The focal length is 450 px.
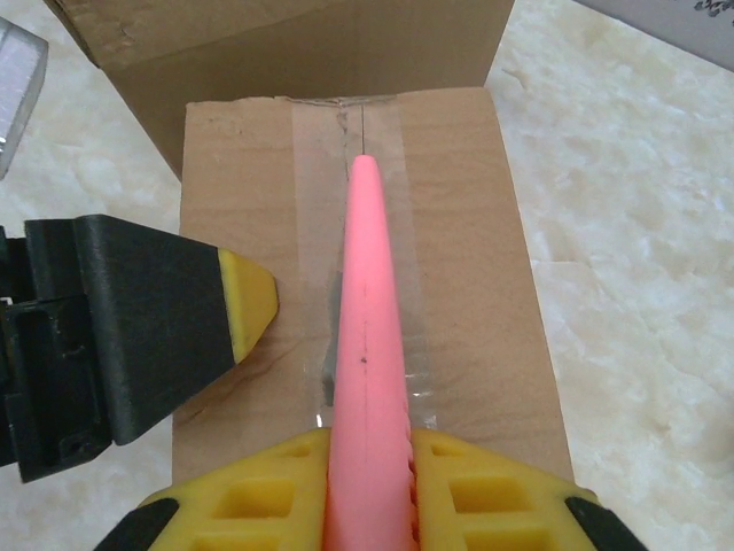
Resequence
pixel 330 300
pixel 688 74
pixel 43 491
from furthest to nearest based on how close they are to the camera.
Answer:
pixel 688 74 → pixel 43 491 → pixel 330 300

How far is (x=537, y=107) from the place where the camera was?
0.40 m

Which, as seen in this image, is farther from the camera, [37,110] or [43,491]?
[37,110]

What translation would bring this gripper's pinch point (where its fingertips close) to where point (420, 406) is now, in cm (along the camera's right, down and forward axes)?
(1.8, 0.9, 6.4)

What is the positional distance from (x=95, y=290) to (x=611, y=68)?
467mm

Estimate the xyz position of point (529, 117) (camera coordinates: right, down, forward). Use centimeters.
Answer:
(14.2, -14.3, 39.3)

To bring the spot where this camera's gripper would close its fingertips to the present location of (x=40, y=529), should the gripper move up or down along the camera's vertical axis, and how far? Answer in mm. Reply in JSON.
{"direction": "down", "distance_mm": 122}

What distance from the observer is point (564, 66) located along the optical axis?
41.2 centimetres

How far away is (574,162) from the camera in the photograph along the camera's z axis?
38.3 cm

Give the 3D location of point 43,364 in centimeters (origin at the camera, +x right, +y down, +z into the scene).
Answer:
(-8.1, 2.1, 11.2)

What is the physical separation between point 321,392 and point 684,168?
0.40 metres

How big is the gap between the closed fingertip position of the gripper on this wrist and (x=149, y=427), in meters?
0.06

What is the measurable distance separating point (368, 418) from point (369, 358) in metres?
0.01

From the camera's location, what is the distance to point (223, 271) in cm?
13.7

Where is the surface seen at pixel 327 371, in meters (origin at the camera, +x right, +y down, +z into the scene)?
(-0.014, 0.032, 0.159)

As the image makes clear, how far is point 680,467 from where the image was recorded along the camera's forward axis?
0.32m

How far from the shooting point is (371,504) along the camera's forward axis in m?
0.06

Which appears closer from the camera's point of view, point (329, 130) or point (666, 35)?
point (329, 130)

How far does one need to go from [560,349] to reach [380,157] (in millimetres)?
228

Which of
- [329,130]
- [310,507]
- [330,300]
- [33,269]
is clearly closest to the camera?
[310,507]

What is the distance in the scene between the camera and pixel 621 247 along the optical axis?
0.36 meters

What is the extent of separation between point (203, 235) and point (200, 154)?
3.6cm

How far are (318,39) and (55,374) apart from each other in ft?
0.62

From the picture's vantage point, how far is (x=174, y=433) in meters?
0.15

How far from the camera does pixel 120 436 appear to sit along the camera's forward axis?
0.12 meters

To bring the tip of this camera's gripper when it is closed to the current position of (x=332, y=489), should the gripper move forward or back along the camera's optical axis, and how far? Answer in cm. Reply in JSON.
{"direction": "back", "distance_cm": 2.6}

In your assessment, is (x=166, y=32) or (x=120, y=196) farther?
(x=120, y=196)
